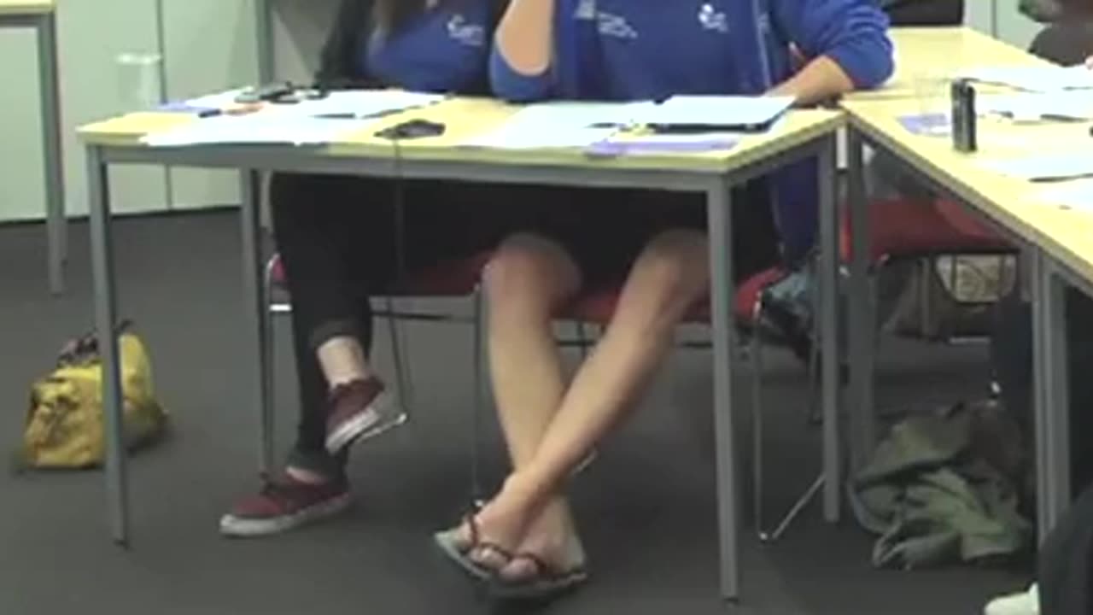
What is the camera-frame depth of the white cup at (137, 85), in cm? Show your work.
Opposite edges: (137, 51), (137, 110)
Actual span across the line of sight ≈ 17.6 cm
Span in pixels = 110 - 51 = 59 px
Focal length ≈ 2020 px
Depth = focal length × actual span / span in pixels = 2020 × 17.6 / 59 = 602.6 cm
